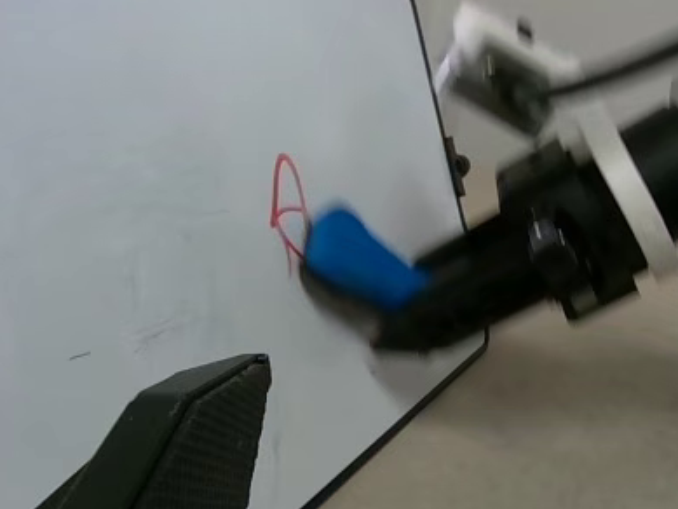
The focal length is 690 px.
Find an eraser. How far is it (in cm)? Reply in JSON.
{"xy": [359, 262], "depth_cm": 25.1}
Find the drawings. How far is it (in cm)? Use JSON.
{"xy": [288, 203], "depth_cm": 24.6}
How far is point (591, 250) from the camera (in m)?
0.235
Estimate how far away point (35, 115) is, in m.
0.169
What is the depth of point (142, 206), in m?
0.193
